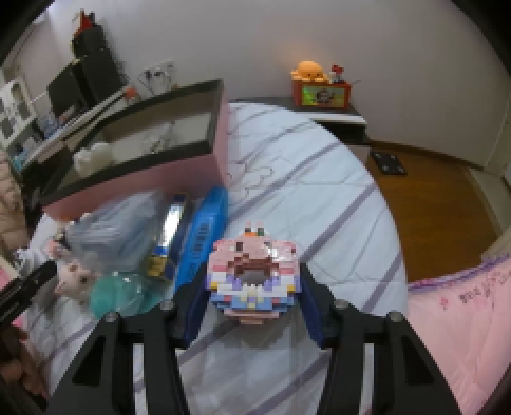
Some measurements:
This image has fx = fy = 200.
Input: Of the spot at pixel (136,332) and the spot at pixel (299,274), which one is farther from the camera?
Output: The spot at pixel (299,274) sits farther back.
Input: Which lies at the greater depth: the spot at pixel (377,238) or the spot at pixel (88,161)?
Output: Probably the spot at pixel (88,161).
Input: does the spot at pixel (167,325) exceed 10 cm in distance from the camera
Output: nope
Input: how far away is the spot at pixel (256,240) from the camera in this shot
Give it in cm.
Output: Maybe 11.1 cm.
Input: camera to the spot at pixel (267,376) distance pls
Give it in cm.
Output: I'd estimate 9.0 cm.
